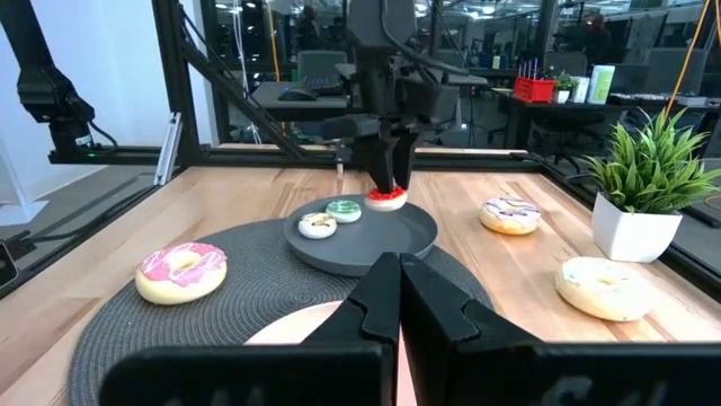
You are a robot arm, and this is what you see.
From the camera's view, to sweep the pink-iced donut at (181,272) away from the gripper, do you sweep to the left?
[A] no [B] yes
B
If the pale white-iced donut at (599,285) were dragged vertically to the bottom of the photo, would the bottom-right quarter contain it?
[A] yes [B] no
A
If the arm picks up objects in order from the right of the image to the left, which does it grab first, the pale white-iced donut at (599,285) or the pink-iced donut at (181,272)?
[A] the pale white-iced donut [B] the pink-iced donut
A
